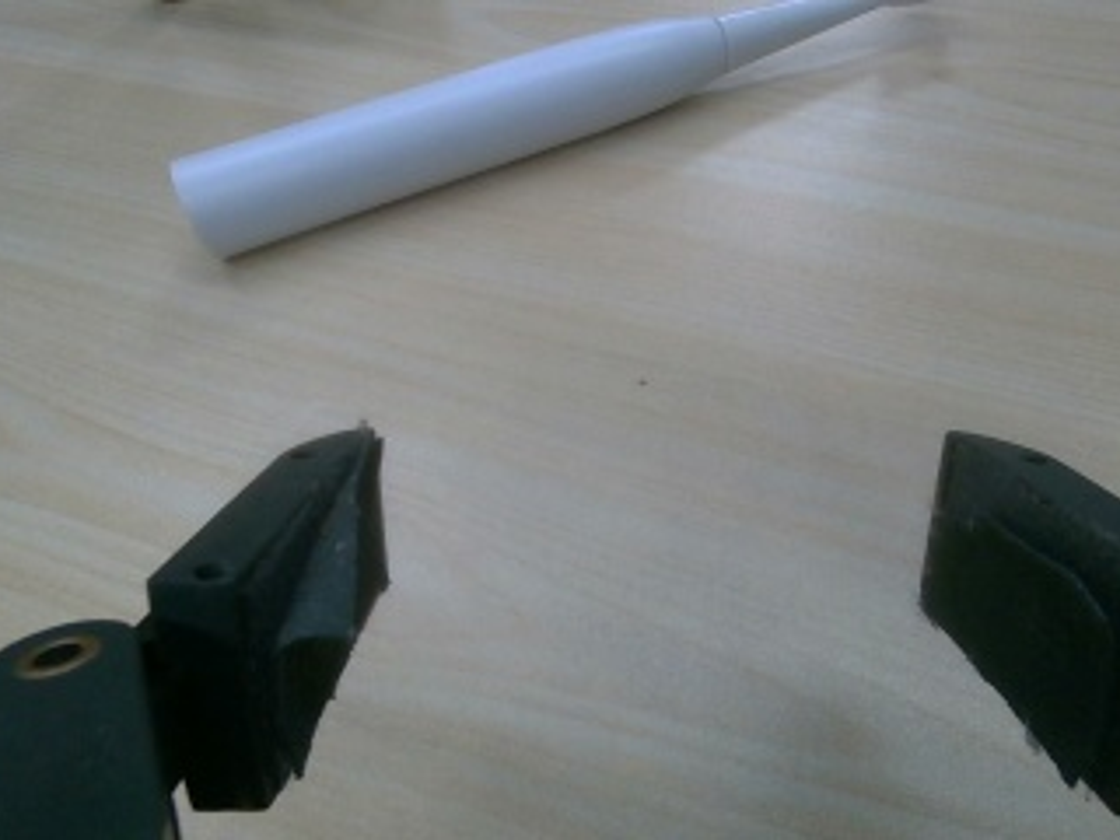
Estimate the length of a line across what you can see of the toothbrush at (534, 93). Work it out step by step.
True size ≈ 2.4 cm
Opposite edges: (522, 56), (552, 145)
Size in the image = sqrt((552 - 522)^2 + (145 - 56)^2) = 94 px
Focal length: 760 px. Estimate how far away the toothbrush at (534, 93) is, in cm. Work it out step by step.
Distance from the camera = focal length * true size / size in the image = 760 * 2.4 / 94 = 19.4 cm
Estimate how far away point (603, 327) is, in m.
0.183
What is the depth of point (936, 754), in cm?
12.5
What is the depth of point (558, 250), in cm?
19.9
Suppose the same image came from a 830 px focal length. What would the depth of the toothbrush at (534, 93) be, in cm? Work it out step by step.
Distance from the camera = focal length * true size / size in the image = 830 * 2.4 / 94 = 21.2 cm
